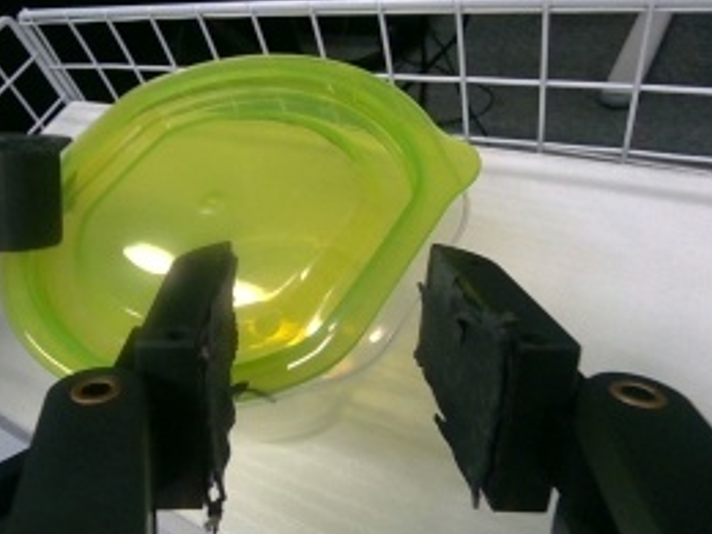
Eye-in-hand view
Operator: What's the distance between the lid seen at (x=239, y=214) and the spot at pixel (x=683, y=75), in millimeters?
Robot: Best guess: 1615 millimeters.
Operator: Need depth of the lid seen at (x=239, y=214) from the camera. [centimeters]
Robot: That's 14.0 centimeters.
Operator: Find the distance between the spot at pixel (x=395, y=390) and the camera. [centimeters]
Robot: About 16.6 centimeters.
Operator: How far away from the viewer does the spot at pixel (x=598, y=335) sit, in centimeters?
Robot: 16.7 centimeters, roughly.
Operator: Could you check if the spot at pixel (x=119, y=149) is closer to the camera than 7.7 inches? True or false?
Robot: true
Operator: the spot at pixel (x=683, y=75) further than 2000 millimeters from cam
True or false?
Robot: false
